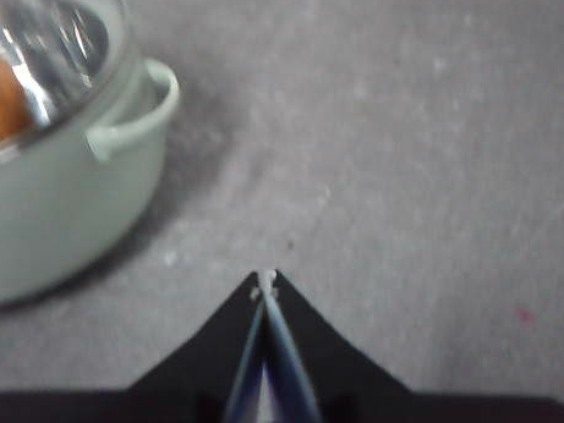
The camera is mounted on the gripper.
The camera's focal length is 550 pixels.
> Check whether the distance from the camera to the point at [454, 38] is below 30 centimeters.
No
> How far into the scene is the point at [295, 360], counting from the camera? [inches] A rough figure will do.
4 inches
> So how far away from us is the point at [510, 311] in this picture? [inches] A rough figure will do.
14 inches
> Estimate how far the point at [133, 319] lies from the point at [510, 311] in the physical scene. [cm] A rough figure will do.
24 centimeters
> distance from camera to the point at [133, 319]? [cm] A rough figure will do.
37 centimeters
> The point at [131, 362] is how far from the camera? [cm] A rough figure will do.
35 centimeters
